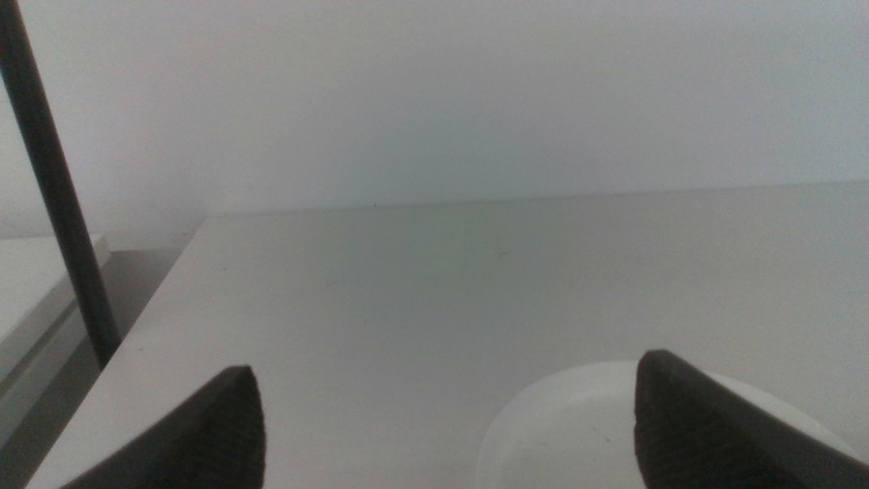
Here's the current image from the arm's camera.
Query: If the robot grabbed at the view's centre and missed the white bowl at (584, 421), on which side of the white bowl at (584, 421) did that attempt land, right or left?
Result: left
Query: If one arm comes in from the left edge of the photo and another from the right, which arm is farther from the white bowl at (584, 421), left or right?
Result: left
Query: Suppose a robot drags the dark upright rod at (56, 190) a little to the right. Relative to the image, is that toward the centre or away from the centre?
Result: toward the centre
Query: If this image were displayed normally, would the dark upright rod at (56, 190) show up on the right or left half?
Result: left
